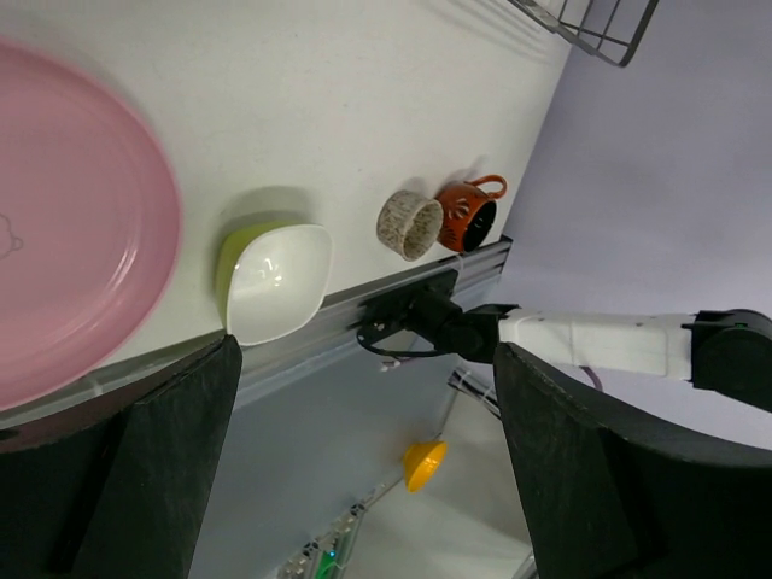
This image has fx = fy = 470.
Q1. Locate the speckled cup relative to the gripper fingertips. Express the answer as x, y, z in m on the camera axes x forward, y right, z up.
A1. (0.336, 0.034, 0.095)

